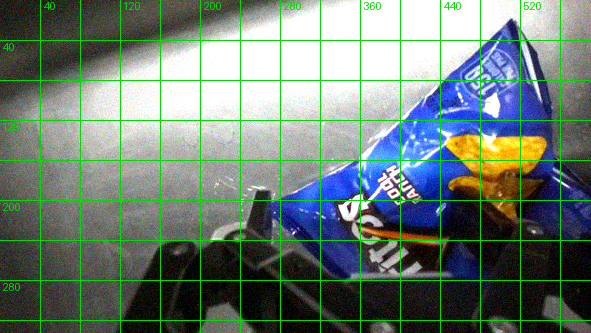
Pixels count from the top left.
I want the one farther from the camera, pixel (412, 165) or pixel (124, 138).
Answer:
pixel (124, 138)
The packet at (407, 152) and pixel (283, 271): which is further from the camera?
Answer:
the packet at (407, 152)
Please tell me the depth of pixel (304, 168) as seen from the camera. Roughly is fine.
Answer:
21 cm
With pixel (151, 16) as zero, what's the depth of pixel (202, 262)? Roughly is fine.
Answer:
-10 cm
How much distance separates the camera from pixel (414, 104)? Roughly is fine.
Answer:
19 cm
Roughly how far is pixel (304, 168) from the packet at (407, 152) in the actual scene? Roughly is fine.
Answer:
7 cm
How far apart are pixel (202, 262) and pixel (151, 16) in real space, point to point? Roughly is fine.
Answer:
17 cm
